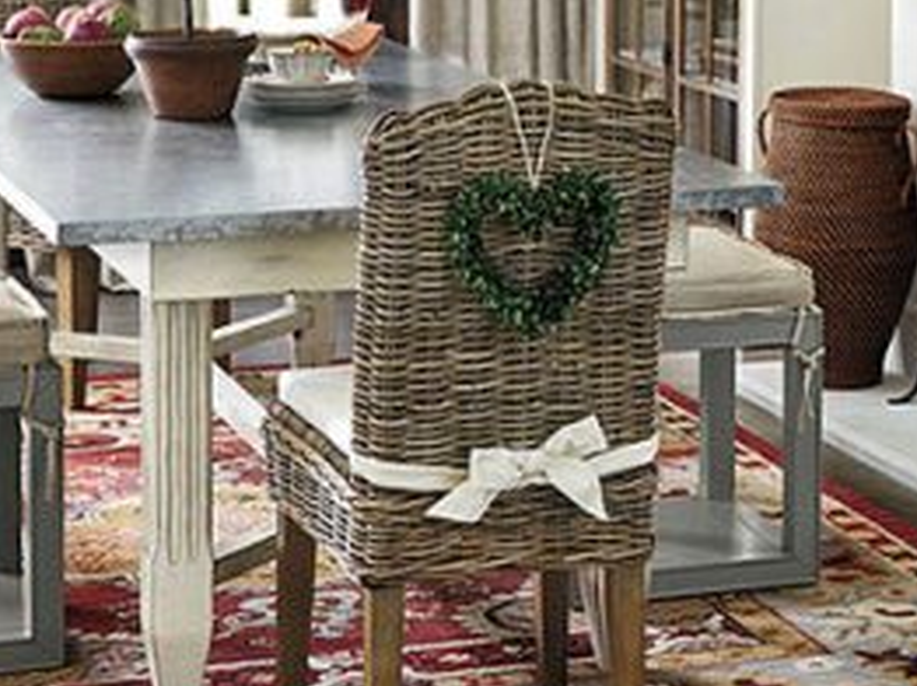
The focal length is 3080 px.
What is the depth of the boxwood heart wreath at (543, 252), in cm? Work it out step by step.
Endpoints: (444, 235), (619, 235)
Physical span: about 22.0 cm
Apparent span = 619 - 444 = 175 px
Depth = focal length * physical span / apparent span = 3080 * 22.0 / 175 = 387.2 cm
